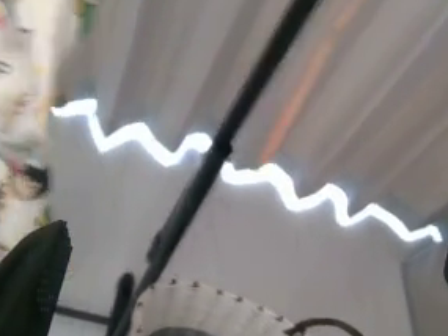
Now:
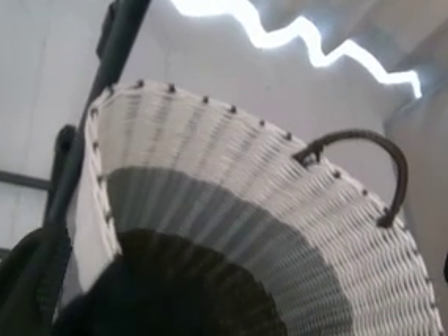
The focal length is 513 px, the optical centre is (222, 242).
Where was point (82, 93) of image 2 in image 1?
[142, 245]
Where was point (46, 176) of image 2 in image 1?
[107, 314]
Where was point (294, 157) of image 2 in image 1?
[285, 332]
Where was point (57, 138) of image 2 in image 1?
[118, 283]
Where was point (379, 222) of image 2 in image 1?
out of view
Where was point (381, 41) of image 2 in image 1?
[401, 207]
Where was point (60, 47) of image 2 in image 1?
[129, 209]
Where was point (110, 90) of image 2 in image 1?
[153, 286]
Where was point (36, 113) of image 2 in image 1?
[106, 262]
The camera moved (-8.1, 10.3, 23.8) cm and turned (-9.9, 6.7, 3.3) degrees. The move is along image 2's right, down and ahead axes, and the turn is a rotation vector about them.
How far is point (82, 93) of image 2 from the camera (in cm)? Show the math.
Same point in image 1: (142, 245)
Lens distortion: small
Corrected for the turn = (142, 245) rotated by (9.9, -6.7, -3.3) degrees = (75, 161)
Parallax in y = 161 - 93 = 68 px
Pixels from centre = 161 - 242 = -81 px
Depth = (focal length × move down - pixels from centre × move ahead) / parallax = (513 × 10.3 - (-81) × 23.8) / 68 = (5283.9 - (-1927.8)) / 68 = 7211.7 / 68 = 106.1 cm
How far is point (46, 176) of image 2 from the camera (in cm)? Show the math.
Same point in image 1: (107, 314)
Lens distortion: small
Corrected for the turn = (107, 314) rotated by (9.9, -6.7, -3.3) degrees = (45, 234)
Parallax in y = 234 - 176 = 58 px
Pixels from centre = 234 - 242 = -8 px
Depth = (focal length × move down - pixels from centre × move ahead) / parallax = (513 × 10.3 - (-8) × 23.8) / 58 = (5283.9 - (-190.4)) / 58 = 5474.3 / 58 = 94.4 cm
